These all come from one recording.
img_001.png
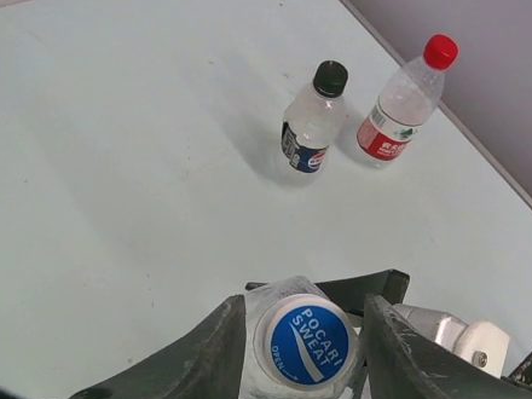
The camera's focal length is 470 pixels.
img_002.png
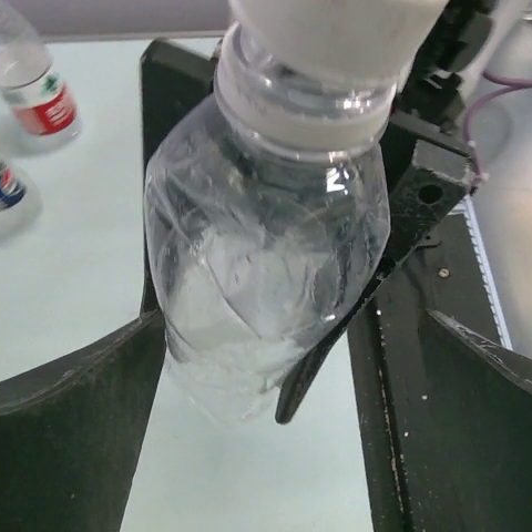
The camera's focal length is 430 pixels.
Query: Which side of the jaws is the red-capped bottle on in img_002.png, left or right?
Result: Left
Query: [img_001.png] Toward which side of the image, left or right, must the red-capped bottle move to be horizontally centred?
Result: Left
